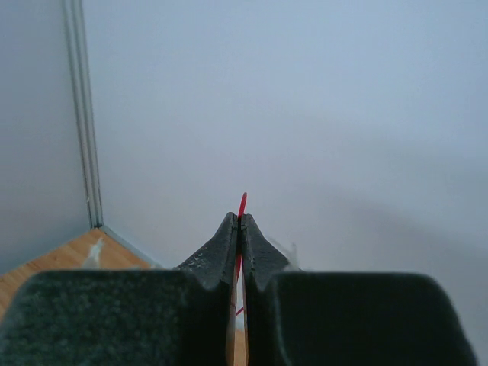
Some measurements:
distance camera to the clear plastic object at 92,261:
82 centimeters.
